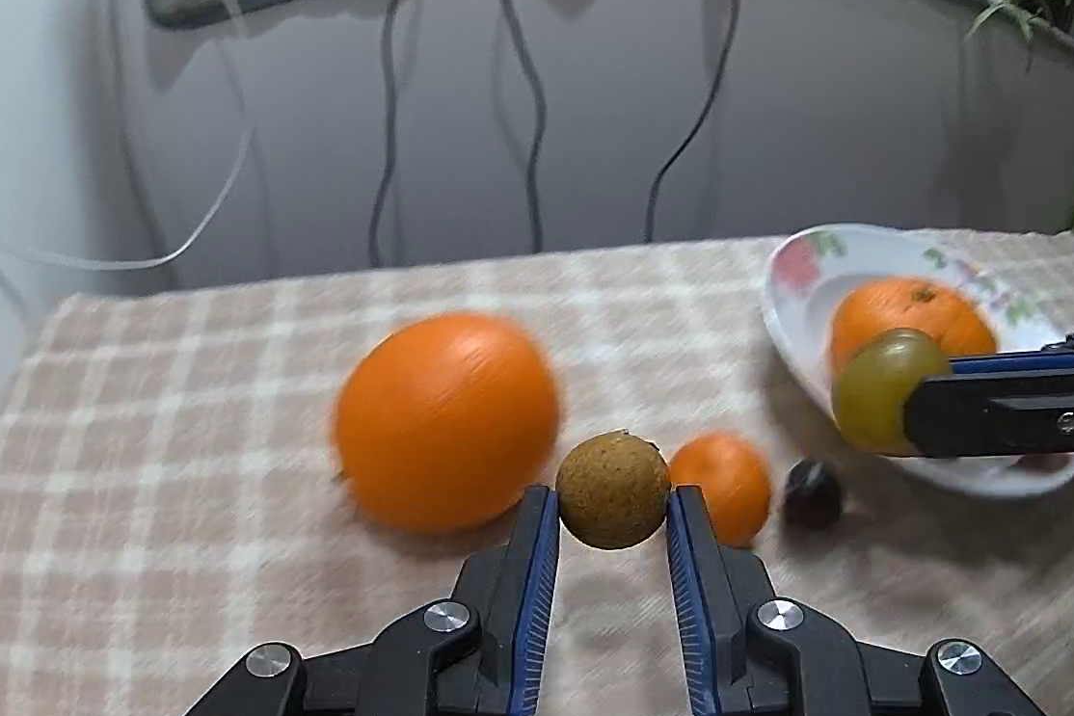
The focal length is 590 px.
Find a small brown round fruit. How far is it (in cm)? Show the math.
Location: (612, 490)
Endpoints: (605, 433), (622, 549)
Apparent size = √((622 − 605)² + (549 − 433)²) = 117 px
Actual size ≈ 2.5 cm
Distance from the camera = focal length × actual size ÷ apparent size = 590 × 2.5 ÷ 117 = 12.6 cm
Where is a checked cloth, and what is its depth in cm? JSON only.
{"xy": [241, 480], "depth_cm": 18.2}
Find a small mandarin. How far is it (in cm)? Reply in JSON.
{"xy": [727, 485], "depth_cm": 17.4}
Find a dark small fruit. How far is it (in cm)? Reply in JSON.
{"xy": [813, 494], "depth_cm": 19.2}
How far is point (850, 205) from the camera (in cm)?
59.2
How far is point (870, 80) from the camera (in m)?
0.49
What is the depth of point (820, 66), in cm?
46.9
